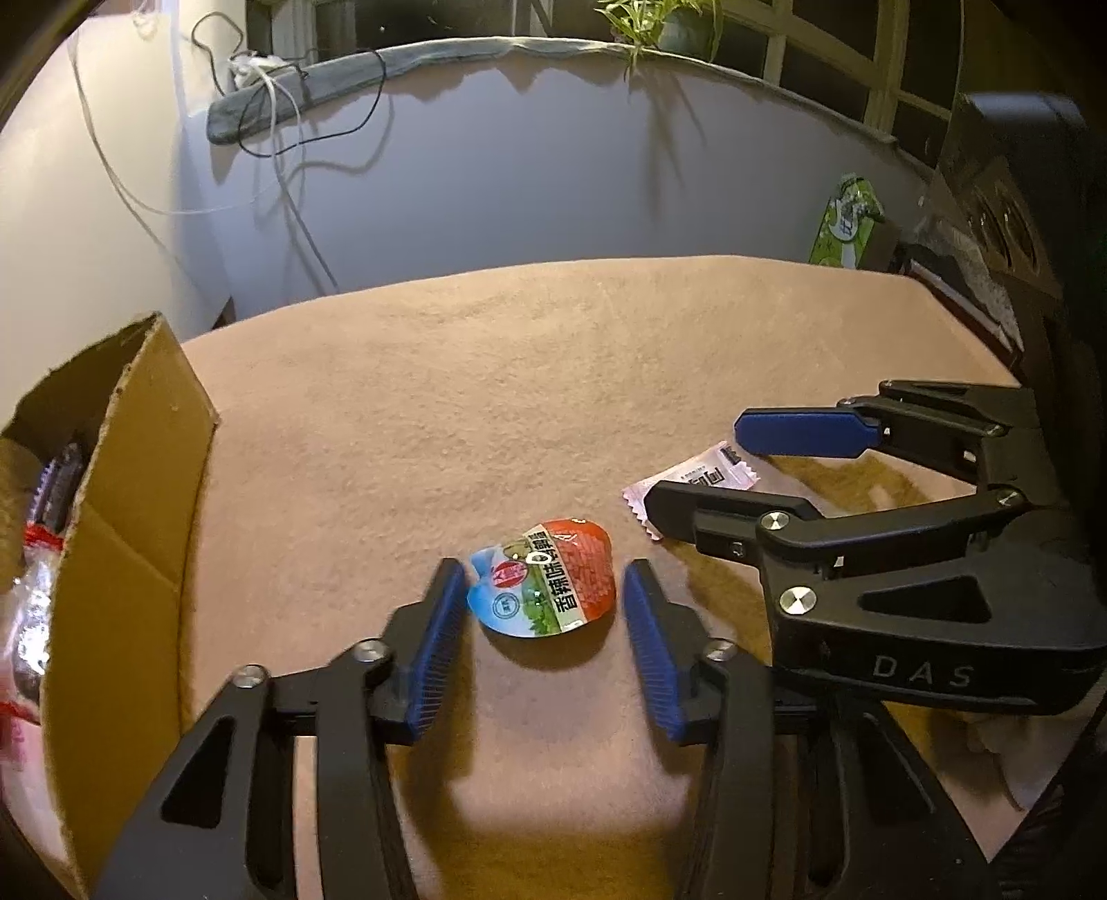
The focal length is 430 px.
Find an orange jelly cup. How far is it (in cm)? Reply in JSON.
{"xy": [547, 586], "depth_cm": 10.4}
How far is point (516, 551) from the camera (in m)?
0.11
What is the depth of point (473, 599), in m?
0.11
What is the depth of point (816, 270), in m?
0.28
